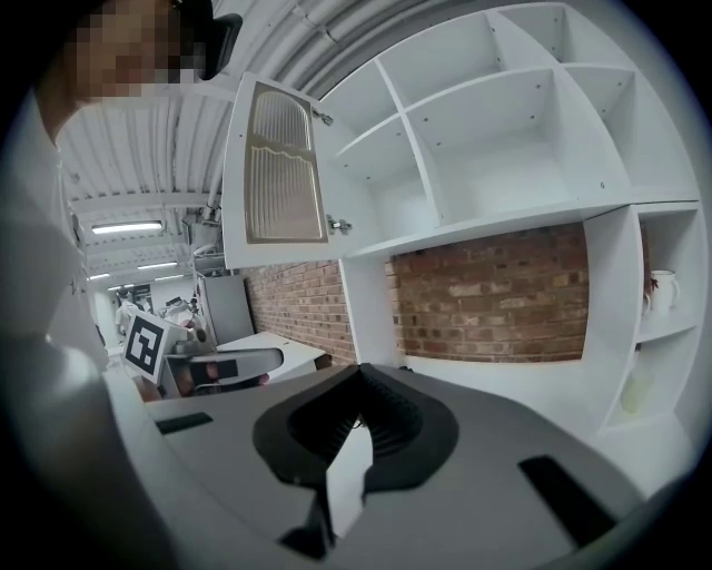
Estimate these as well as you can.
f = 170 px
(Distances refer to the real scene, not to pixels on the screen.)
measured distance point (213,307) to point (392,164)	229.8 centimetres
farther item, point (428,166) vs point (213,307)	point (213,307)
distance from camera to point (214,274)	225.7 centimetres
